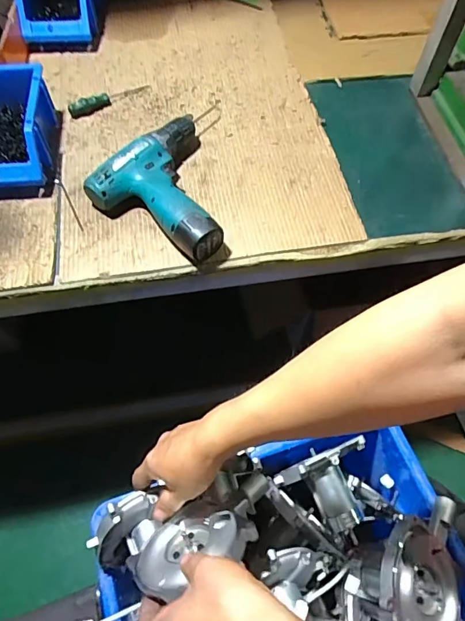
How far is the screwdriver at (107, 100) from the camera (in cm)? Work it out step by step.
Edge pixels: (67, 110), (149, 88)
True size across the line of sight ≈ 12.3 cm
Apparent size = sqrt((149 - 67)^2 + (110 - 88)^2) = 85 px
Focal length ≈ 420 px
Depth = focal length * true size / apparent size = 420 * 12.3 / 85 = 60.8 cm
